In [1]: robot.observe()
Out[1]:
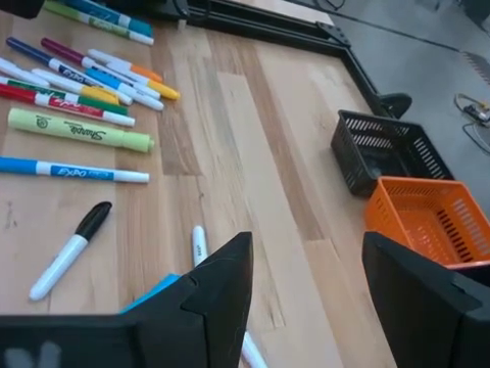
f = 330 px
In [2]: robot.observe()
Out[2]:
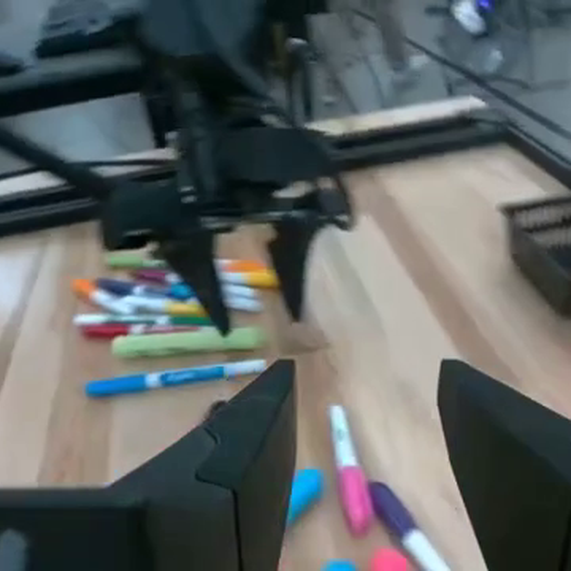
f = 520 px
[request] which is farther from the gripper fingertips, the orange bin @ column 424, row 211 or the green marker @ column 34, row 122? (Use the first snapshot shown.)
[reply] The orange bin
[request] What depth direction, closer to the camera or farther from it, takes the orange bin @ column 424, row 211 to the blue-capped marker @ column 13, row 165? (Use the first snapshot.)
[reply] Closer
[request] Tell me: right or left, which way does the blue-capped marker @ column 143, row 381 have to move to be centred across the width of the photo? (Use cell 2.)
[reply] Right
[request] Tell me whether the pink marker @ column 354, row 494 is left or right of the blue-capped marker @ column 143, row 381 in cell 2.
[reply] Right
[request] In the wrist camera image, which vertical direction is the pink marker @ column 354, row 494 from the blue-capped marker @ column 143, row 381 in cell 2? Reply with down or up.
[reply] Down
